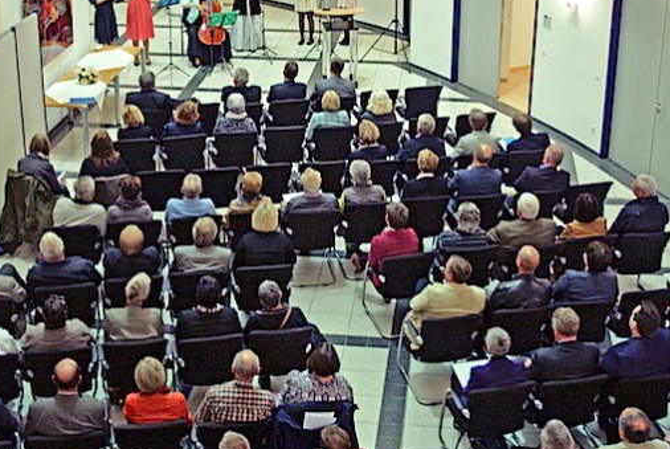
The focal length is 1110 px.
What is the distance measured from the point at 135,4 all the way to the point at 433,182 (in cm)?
822

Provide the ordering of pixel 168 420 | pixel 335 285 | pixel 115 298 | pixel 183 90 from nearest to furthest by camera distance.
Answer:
1. pixel 168 420
2. pixel 115 298
3. pixel 335 285
4. pixel 183 90

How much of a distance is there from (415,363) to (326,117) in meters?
4.09

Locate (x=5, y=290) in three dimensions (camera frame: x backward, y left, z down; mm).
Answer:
(-8733, 2586, 520)

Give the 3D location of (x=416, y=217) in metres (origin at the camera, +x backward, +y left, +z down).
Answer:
(-10.54, -0.77, -0.06)

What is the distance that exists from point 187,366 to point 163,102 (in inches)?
242

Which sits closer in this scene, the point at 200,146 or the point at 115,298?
the point at 115,298

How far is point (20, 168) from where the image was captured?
11171 mm

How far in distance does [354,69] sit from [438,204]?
752 centimetres

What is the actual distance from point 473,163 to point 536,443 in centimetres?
360

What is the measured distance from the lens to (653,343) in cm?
778

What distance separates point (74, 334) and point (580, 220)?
4539 millimetres

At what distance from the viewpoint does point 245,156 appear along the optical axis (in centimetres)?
1240

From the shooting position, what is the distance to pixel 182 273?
898 centimetres

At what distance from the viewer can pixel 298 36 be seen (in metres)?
20.6

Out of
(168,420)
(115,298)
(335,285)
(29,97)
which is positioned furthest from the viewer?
(29,97)

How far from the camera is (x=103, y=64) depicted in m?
15.1

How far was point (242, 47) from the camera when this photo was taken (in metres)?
19.3

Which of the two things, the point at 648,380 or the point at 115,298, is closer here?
the point at 648,380

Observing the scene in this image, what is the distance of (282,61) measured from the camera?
1876 cm

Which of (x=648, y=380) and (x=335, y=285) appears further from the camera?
(x=335, y=285)

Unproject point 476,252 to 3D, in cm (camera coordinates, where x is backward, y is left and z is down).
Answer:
(-929, -118, 23)

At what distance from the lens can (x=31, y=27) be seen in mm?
12930
